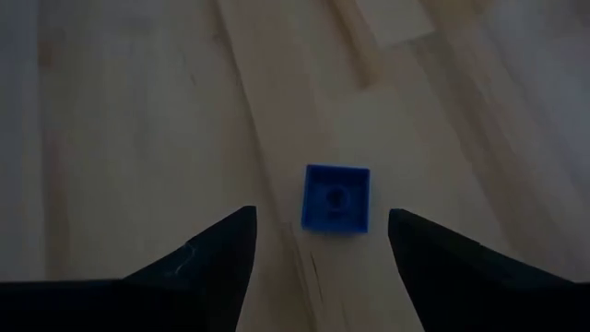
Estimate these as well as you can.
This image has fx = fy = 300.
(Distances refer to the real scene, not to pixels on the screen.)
how far between the spot at [437, 154] and the spot at [97, 227]
Round it.

Looks like 20 centimetres.

i need the depth for the spot at [125, 192]
Round it.

Looks like 18 centimetres.

Give me the range from the camera to the spot at [497, 165]. Round it.

Estimated at 17 centimetres.

Give me the range from the camera to the spot at [335, 63]. Round it.

20 centimetres from the camera.

How far is the spot at [125, 192] to the spot at [372, 249]? Round it.

I get 15 centimetres.

Tell me the distance from the viewpoint to the spot at [97, 227]. Round it.

17 centimetres from the camera.

From the camera, how far is the spot at [437, 154]? Round it.

17 centimetres.

How far away from the viewer does the spot at [372, 249] sit? Round it.

Maybe 16 centimetres.

